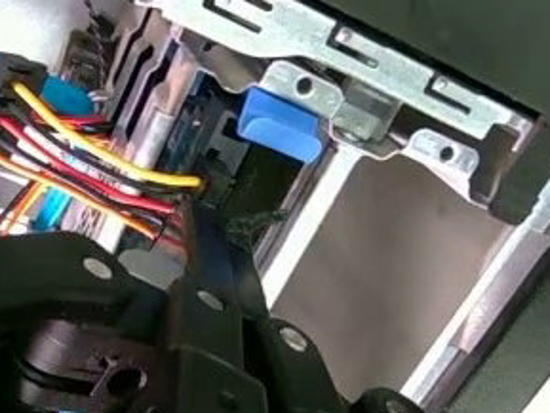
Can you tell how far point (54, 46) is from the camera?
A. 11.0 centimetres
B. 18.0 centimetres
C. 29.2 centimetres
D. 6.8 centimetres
C
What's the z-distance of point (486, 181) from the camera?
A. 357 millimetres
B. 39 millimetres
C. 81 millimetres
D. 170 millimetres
D
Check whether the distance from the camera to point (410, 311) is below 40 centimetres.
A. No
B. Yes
B
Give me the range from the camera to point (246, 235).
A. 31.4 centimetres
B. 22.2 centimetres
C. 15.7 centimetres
C
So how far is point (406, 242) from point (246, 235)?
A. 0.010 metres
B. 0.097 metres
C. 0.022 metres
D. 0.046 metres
B
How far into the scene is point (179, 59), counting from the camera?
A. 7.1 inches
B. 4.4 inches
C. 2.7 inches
A
